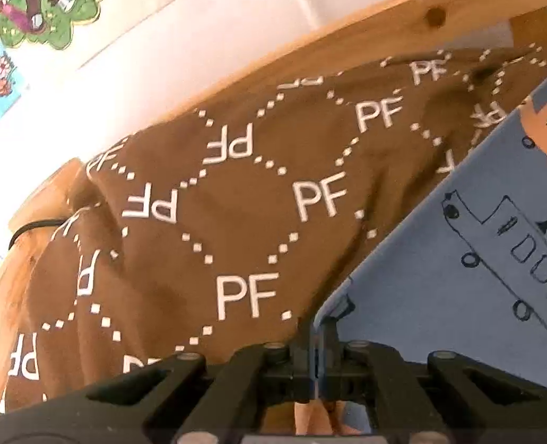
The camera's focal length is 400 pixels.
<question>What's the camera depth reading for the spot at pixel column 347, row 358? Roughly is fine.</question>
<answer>Roughly 4 in.</answer>
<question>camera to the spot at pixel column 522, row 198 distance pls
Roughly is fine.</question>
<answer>Roughly 7 in.</answer>
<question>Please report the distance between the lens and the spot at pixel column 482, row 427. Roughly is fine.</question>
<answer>Roughly 2 in.</answer>
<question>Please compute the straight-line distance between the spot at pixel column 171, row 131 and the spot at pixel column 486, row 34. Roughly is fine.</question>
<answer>Roughly 11 in.</answer>
